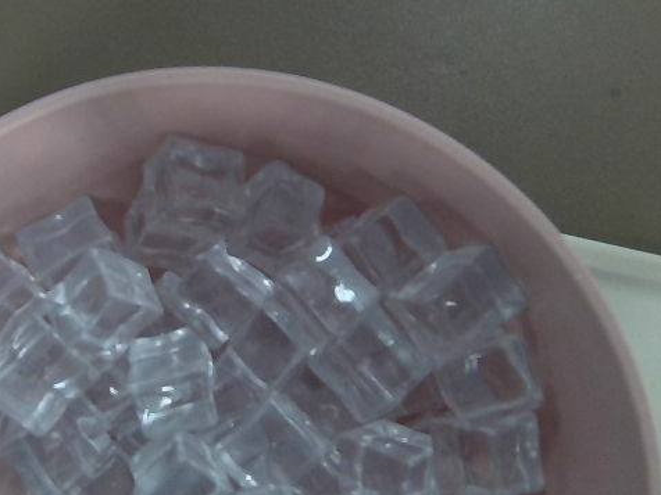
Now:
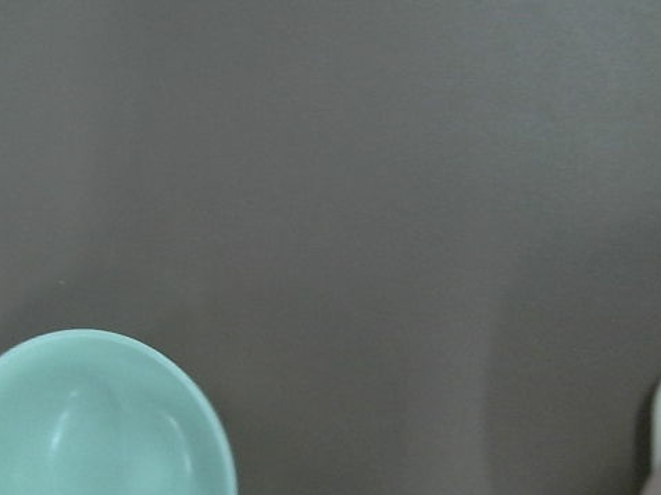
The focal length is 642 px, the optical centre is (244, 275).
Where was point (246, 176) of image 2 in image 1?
out of view
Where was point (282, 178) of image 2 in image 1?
out of view
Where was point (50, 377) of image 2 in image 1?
out of view
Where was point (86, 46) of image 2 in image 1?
out of view
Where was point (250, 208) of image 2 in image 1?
out of view
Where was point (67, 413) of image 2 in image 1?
out of view
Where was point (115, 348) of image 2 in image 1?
out of view
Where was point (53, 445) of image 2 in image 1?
out of view
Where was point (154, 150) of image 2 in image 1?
out of view
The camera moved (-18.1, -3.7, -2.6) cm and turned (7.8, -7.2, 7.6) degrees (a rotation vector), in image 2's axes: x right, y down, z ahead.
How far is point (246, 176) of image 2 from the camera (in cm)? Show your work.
In image 1: out of view, so can't triangulate
Depth ≈ 32.4 cm
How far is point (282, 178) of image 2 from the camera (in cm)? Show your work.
In image 1: out of view, so can't triangulate
Depth ≈ 32.1 cm
